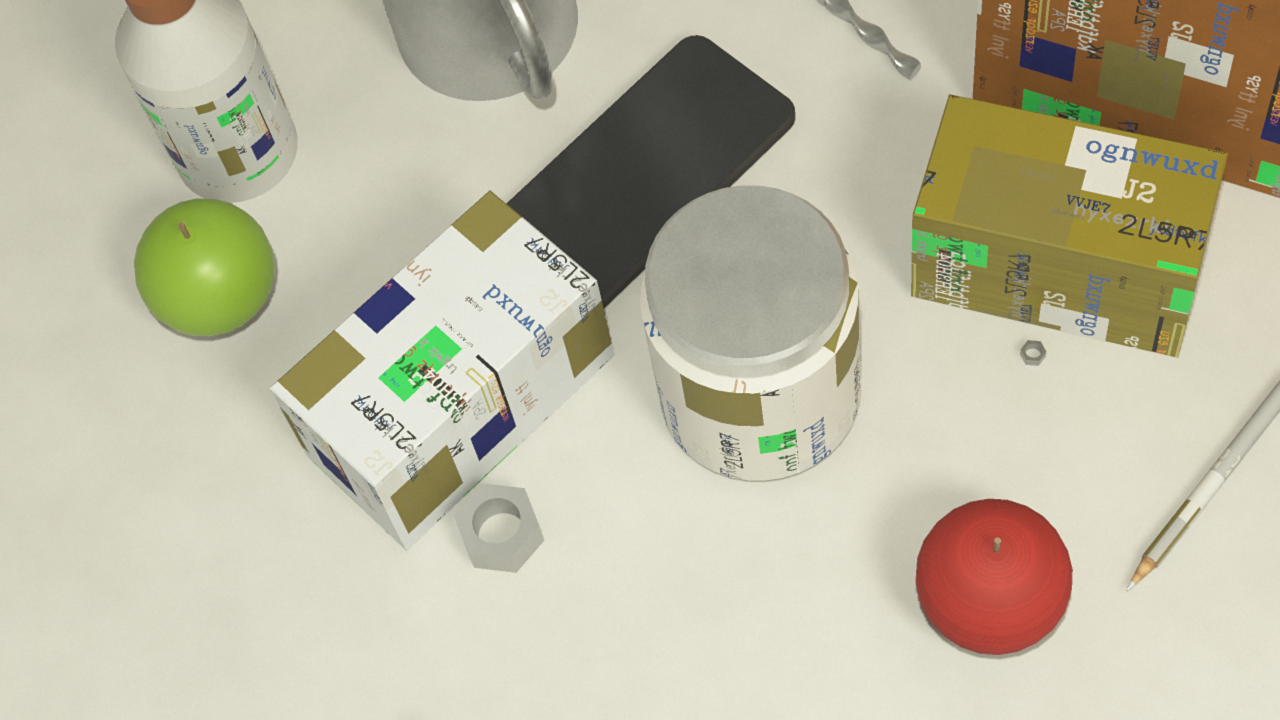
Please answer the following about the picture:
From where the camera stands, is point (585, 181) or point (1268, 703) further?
point (585, 181)

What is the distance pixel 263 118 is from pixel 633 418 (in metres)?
0.215

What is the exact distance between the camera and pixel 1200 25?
37.17 inches

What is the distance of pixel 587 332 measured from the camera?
0.991m

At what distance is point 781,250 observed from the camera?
3.001 feet

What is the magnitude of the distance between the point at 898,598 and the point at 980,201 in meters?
0.167

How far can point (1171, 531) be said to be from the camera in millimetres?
958

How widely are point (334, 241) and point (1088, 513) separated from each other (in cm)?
36.0

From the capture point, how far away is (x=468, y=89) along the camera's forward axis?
108.5cm

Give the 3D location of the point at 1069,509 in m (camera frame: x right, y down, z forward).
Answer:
(0.180, 0.063, 0.975)

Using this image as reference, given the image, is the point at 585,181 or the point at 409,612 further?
the point at 585,181

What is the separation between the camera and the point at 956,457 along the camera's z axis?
0.990m

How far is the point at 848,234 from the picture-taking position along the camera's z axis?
3.422 feet

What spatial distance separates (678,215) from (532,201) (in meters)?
0.146

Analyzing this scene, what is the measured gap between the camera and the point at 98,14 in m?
1.137

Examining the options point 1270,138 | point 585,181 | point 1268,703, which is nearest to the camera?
point 1268,703

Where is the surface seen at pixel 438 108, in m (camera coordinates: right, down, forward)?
(-0.095, -0.118, 1.094)
